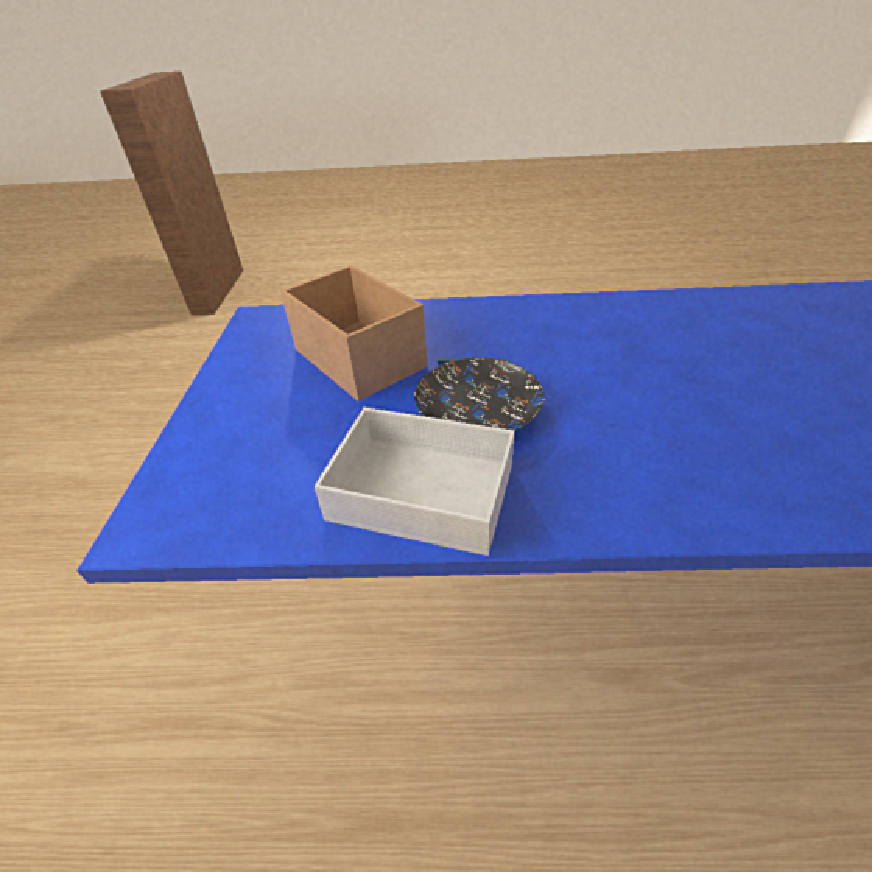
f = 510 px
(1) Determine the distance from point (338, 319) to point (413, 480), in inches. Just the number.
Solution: 16.0
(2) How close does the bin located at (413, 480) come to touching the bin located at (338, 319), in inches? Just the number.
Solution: 3.7
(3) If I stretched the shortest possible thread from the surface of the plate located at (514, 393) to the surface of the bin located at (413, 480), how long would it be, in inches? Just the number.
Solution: 0.6
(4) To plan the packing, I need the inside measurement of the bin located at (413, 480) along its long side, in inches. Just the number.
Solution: 7.5
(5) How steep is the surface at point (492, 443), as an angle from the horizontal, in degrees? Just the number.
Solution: 90
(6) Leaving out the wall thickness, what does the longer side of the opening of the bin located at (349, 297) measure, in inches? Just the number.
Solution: 7.5
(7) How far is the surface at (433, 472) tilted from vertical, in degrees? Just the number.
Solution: 90
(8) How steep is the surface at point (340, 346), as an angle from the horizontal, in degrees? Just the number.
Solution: 89
